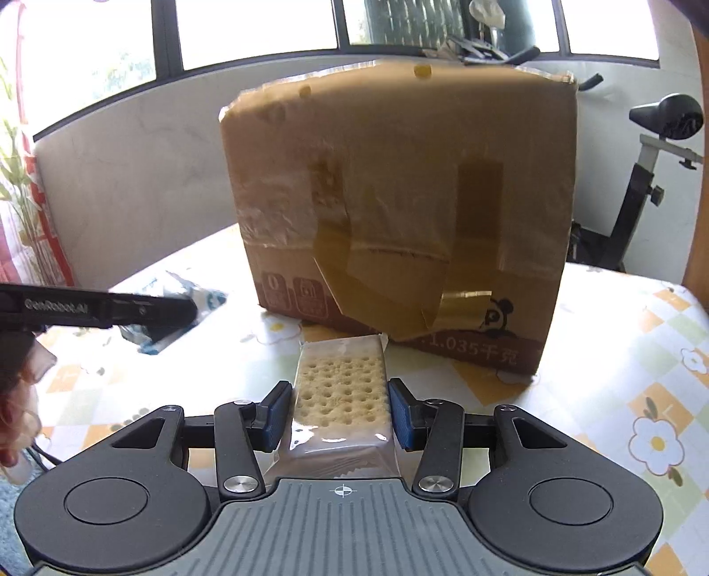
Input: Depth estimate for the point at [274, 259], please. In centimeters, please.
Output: 31.0
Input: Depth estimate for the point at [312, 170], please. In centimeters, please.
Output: 23.4
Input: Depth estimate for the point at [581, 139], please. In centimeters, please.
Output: 86.0
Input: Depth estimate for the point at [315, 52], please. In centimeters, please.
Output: 108.0
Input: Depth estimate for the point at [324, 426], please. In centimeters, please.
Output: 11.6
